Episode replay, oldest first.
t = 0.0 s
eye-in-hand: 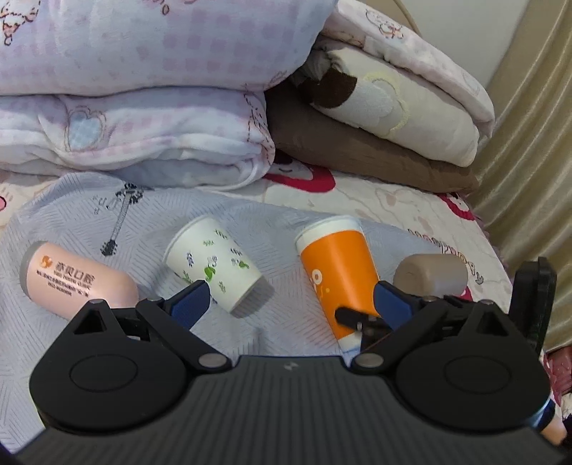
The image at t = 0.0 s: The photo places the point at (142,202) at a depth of 29.3 centimetres.
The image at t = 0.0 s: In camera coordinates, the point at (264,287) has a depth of 28.6 centimetres.
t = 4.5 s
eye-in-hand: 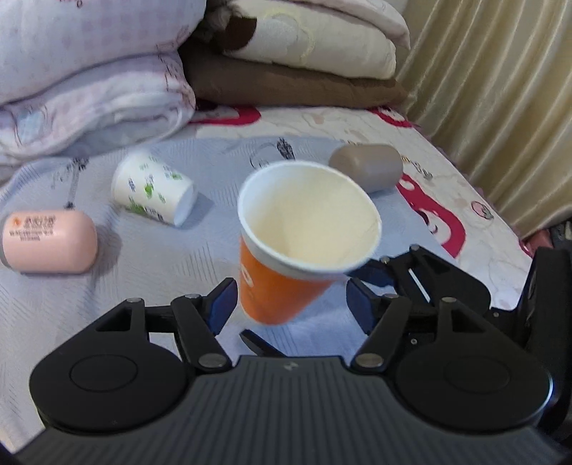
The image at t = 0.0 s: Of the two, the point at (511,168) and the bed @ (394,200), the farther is the point at (511,168).
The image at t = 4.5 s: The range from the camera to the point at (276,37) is 42.6 centimetres.
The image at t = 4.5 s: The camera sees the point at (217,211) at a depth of 30.6 centimetres.
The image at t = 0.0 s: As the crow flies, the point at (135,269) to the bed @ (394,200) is 51.8 centimetres.
